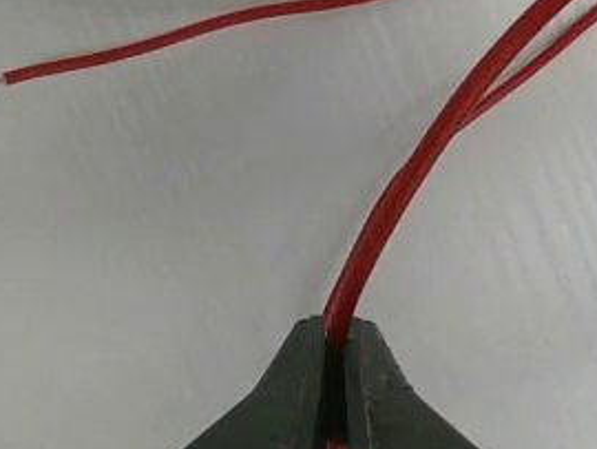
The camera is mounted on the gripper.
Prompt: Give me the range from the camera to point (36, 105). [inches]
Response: 9.5 in

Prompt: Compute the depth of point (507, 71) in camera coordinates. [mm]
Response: 222 mm

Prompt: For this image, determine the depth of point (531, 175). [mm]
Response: 229 mm

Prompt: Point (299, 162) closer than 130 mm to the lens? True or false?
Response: false

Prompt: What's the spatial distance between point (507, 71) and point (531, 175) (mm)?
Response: 29 mm

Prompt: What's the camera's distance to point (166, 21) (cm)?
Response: 22.9 cm

